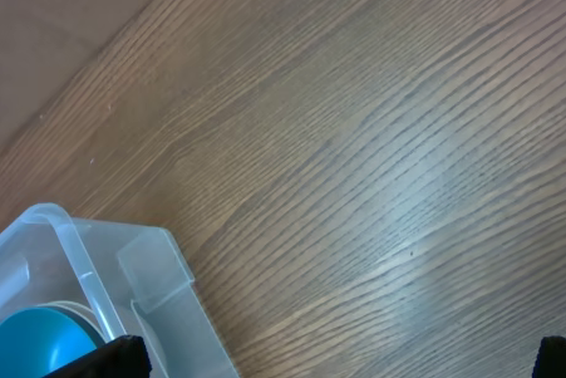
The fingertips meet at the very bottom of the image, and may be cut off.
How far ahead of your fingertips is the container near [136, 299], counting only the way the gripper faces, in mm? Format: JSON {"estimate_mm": 272}
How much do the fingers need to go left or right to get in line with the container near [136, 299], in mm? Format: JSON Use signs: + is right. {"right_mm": -209}
